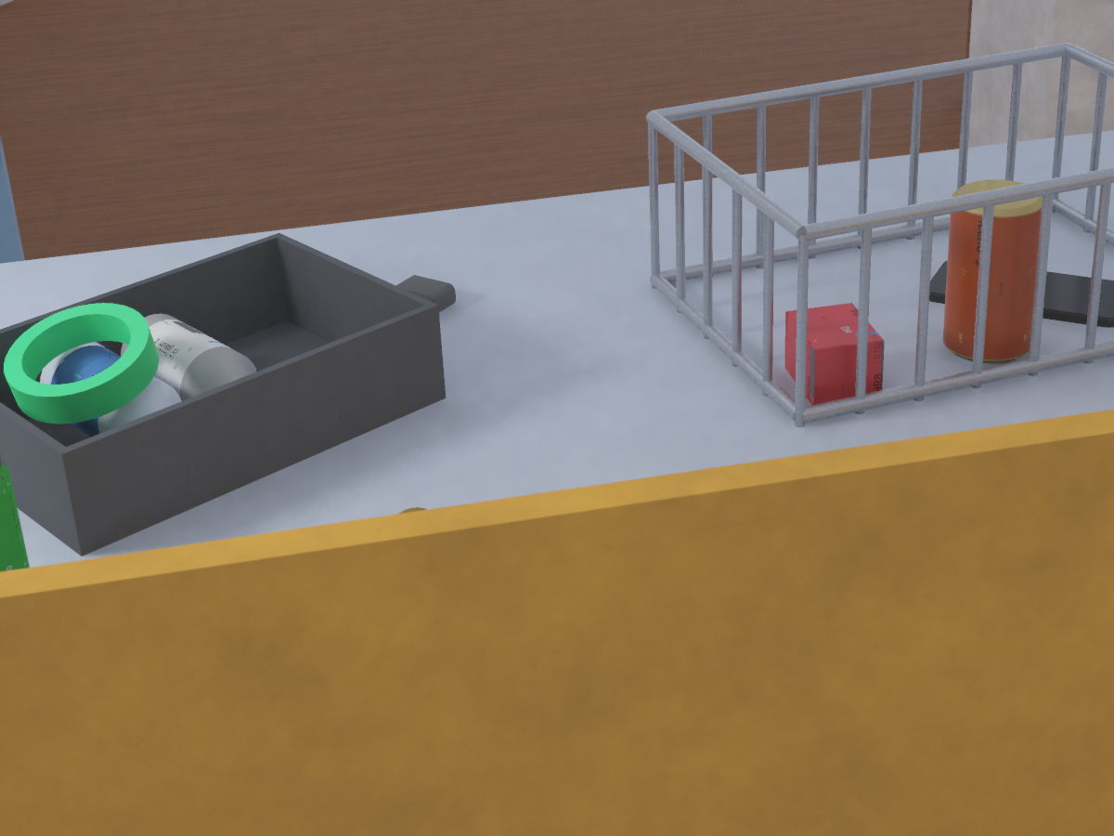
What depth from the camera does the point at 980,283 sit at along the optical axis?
4.259ft

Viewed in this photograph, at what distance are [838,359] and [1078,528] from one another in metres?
0.473

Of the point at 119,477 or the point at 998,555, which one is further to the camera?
the point at 119,477

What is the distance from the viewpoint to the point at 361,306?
1391 millimetres

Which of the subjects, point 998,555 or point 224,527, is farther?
point 224,527

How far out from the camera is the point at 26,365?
4.171 ft

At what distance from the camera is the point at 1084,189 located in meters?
1.663

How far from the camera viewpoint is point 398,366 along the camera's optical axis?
4.323ft

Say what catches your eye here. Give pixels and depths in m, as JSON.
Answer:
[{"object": "can", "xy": [1003, 279], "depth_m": 1.333}]

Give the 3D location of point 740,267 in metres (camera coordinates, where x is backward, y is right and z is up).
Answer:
(-1.346, 0.133, 0.109)

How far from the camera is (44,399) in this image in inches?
48.43

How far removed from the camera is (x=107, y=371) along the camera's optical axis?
4.063ft

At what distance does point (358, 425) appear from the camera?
1311 mm

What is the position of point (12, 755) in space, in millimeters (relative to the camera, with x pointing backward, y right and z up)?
(-779, -229, -142)

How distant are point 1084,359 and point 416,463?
0.495 metres

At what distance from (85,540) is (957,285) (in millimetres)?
641

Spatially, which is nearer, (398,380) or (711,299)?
(398,380)

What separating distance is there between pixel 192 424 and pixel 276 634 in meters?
0.458
